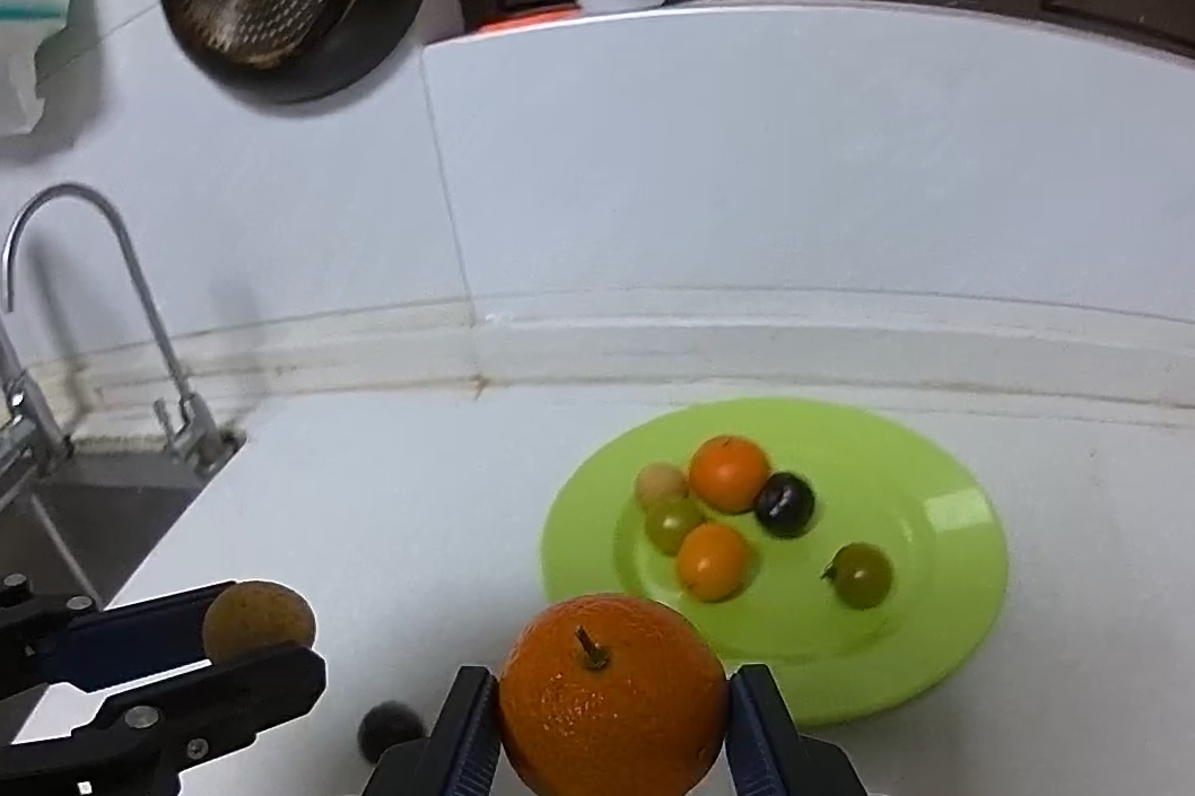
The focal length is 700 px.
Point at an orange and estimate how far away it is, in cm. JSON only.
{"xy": [611, 685], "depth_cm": 9.8}
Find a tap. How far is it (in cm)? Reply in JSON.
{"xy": [197, 440], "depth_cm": 47.0}
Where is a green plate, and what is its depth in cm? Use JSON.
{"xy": [887, 487], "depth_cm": 34.2}
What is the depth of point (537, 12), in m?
0.386
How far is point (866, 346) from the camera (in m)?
0.423
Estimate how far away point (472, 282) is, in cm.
46.6
